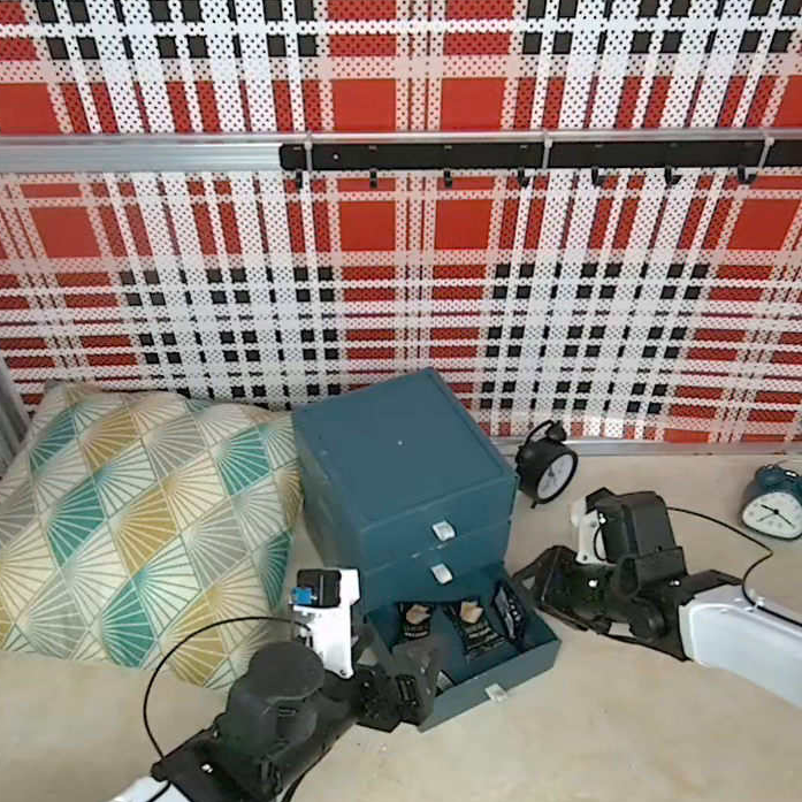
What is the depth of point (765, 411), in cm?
123.6
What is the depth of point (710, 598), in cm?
68.5
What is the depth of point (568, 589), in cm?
86.2
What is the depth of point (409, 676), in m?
0.706
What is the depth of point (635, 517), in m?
0.760
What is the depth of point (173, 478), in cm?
98.4
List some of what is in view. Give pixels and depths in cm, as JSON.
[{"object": "black alarm clock", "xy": [547, 465], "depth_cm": 112.4}, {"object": "teal alarm clock", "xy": [778, 501], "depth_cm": 109.8}, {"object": "patterned green yellow pillow", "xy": [145, 532], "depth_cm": 94.3}]
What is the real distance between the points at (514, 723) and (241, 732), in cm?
42.9
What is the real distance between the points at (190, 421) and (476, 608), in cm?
42.1
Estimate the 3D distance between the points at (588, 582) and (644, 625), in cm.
12.0
